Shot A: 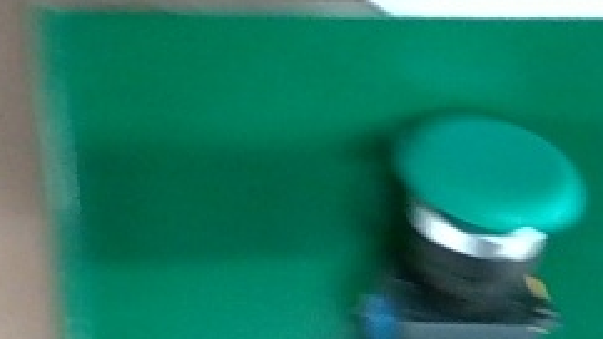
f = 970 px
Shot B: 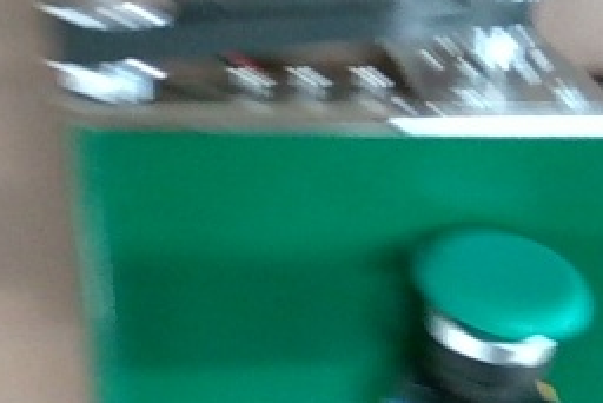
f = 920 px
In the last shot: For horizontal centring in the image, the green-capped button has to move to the left.
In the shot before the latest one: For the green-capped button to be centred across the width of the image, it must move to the left.
